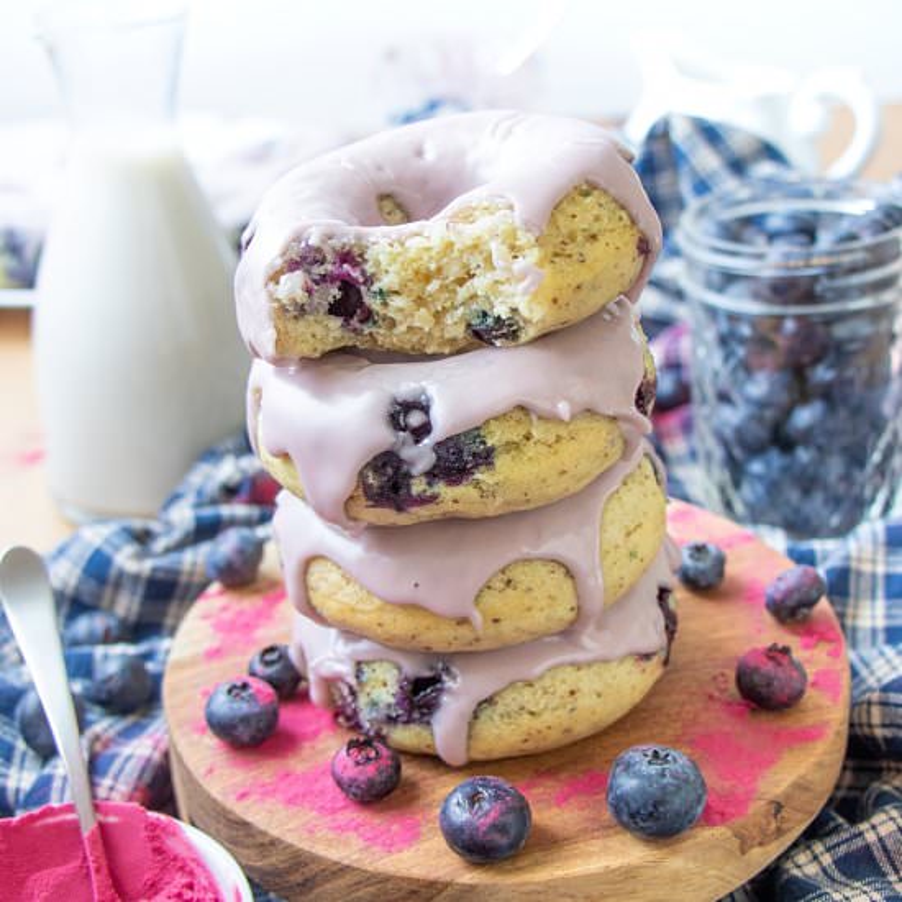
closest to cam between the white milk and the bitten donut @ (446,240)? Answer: the bitten donut
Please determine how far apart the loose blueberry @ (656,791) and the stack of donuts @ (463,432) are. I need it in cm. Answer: 7.5 cm
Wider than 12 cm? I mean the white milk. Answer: no
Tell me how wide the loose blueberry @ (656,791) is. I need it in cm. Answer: 1.7 cm
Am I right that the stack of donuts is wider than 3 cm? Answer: yes
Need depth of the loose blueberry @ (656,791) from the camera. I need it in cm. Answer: 34.4 cm
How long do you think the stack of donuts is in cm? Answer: 11.8 cm
